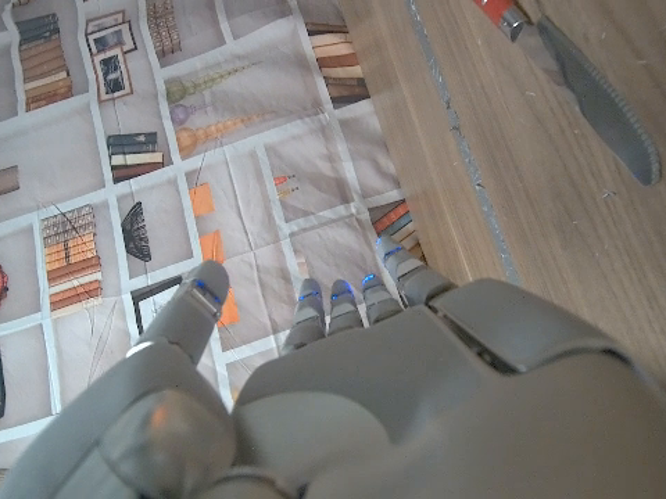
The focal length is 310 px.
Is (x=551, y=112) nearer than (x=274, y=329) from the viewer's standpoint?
Yes

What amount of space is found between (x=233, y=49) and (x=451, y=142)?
0.54 m

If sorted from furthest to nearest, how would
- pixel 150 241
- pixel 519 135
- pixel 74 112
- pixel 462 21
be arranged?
pixel 74 112
pixel 150 241
pixel 462 21
pixel 519 135

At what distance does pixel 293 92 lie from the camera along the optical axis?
62.6 centimetres

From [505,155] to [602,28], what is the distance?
0.342 ft

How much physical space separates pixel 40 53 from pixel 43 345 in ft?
1.92

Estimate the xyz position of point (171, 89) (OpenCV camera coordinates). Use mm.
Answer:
(-334, -303, 645)

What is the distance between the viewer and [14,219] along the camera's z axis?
0.61 meters

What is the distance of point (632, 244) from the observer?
0.559ft

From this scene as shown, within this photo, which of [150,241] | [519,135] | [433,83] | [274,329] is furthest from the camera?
[150,241]

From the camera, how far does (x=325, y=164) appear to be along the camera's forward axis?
592mm

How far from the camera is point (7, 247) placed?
595mm

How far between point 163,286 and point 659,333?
61.8 centimetres

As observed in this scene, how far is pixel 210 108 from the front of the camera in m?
0.63

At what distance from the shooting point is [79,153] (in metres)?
0.63

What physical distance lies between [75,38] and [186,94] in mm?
302

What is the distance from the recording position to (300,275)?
54.1 centimetres

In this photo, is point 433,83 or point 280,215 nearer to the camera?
point 433,83

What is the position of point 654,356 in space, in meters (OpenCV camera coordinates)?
(0.181, 0.056, 0.176)

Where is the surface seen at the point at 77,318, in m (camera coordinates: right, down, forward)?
(-0.463, 0.115, 0.555)

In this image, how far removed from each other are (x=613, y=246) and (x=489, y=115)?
0.13 meters

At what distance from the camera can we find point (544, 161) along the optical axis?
21.5 centimetres

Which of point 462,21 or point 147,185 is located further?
point 147,185
